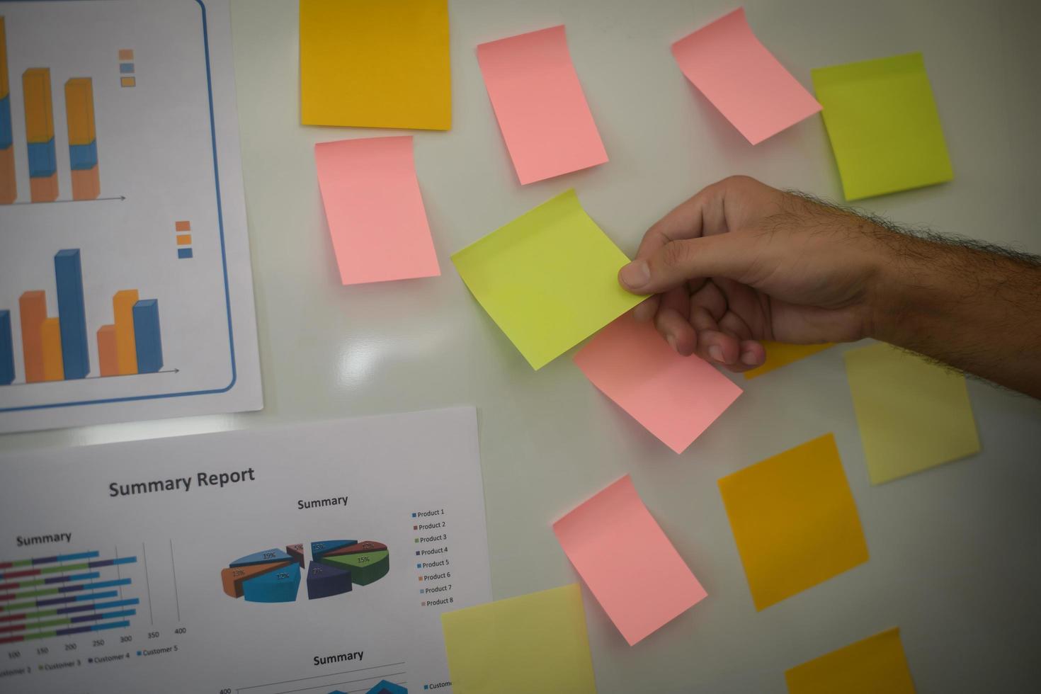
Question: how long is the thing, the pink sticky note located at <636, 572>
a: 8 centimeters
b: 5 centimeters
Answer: a: 8 centimeters

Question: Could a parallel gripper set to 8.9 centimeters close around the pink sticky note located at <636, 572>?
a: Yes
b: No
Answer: a: Yes

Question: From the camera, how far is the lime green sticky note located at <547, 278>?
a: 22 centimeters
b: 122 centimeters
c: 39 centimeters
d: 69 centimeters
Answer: c: 39 centimeters

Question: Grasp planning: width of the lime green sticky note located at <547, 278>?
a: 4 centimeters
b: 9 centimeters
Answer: b: 9 centimeters

